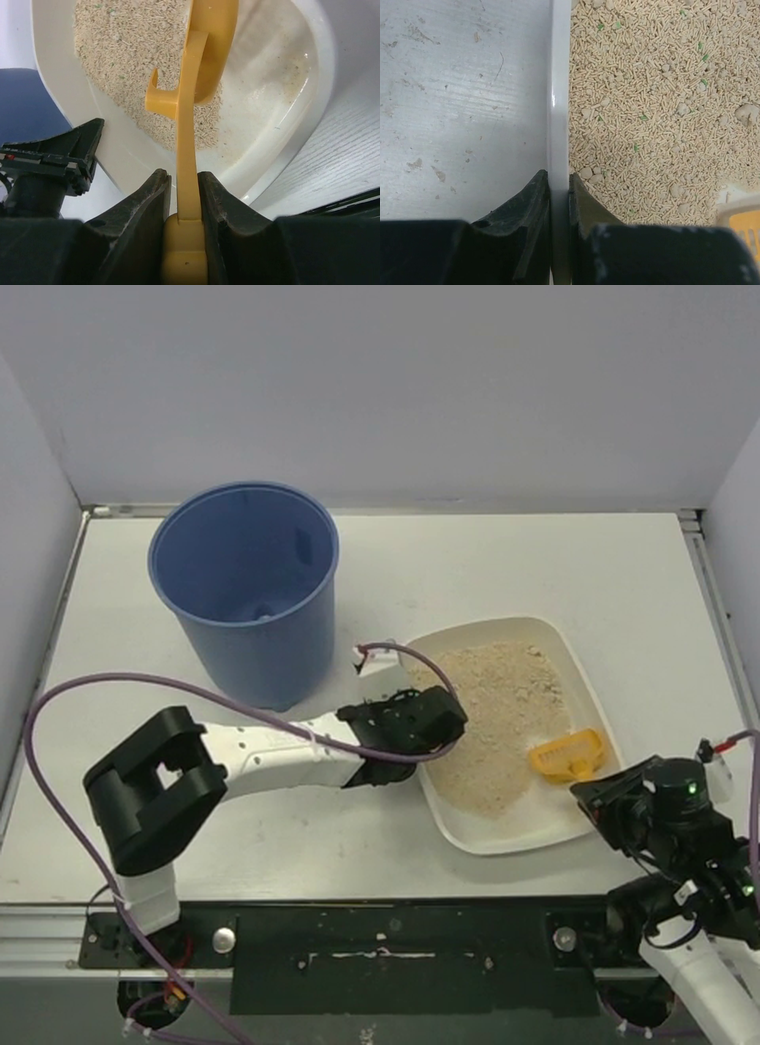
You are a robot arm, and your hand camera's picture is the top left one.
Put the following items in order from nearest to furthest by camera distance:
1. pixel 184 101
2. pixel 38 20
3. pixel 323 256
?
pixel 323 256 → pixel 184 101 → pixel 38 20

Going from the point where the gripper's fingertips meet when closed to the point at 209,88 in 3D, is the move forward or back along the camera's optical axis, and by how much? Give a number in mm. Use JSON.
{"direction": "forward", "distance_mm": 27}

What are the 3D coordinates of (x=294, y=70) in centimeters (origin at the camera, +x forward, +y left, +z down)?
(21.6, -8.8, -6.1)

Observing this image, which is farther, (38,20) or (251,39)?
(38,20)

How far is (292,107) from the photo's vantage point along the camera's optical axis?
227 mm

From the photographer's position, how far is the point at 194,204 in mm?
104

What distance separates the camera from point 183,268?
0.082 metres

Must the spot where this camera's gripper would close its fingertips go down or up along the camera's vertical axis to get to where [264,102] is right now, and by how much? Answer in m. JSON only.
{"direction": "up", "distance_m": 0.055}

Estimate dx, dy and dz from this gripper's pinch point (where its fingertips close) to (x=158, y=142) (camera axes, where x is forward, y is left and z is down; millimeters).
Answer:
(200, 39, -18)

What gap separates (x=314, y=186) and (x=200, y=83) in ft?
0.491

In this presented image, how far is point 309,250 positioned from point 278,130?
0.726ft

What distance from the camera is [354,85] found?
19.2 cm

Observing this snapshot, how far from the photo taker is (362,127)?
0.647 ft

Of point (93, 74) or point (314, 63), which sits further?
point (93, 74)

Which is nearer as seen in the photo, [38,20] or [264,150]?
[264,150]

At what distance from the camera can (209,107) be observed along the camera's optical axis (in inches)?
11.22

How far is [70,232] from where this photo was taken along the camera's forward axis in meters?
0.034

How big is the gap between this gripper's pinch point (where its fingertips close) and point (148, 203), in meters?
0.061

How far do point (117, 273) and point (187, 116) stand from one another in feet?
0.311

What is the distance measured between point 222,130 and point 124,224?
22.3 cm

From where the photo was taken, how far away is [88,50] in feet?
1.192

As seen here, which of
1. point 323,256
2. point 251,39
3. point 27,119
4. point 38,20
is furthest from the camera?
point 27,119

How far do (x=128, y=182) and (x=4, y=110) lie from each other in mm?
253

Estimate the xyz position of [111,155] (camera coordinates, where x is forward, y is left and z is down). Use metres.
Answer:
(0.352, 0.107, 0.018)

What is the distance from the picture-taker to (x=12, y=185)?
29.8 centimetres

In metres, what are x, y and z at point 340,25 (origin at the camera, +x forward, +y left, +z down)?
(0.186, -0.109, -0.085)

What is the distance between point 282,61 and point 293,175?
0.106 m
